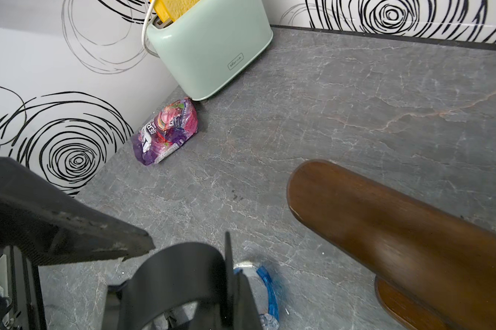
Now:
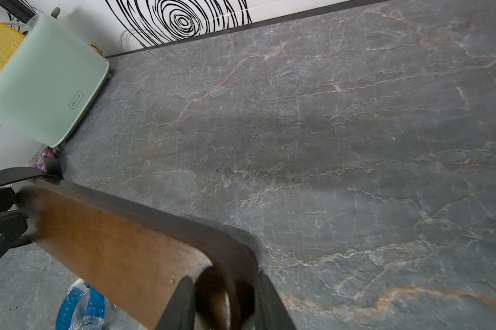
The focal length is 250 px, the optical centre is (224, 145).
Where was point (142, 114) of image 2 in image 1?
[319, 103]
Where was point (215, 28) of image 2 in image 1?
[434, 35]
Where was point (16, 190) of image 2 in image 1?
moved
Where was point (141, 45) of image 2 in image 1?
[310, 24]
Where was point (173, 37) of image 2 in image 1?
[361, 28]
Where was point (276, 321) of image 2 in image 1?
on the gripper
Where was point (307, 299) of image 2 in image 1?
out of view
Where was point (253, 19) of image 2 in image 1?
out of view
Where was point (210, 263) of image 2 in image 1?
moved
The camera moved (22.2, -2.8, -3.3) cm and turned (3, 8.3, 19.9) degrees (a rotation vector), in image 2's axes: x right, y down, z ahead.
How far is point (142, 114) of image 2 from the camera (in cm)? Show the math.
Same point in image 1: (319, 103)
Lens distortion: small
With the camera's turn undone = (319, 103) rotated by (-3, -8.3, -19.9) degrees = (263, 95)
Parallax in x = 263 - 142 = 121 px
Pixels from centre = 263 - 224 = 39 px
Depth = (focal length * move right - pixels from centre * move ahead) / parallax = (250 * 22.2 - 39 * (-3.3)) / 121 = (5550 - (-128.7)) / 121 = 5678.7 / 121 = 46.9 cm
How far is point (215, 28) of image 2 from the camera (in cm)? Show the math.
Same point in image 1: (434, 35)
Lens distortion: small, but non-square pixels can throw off triangulation
Depth by eye ~ 48.6 cm
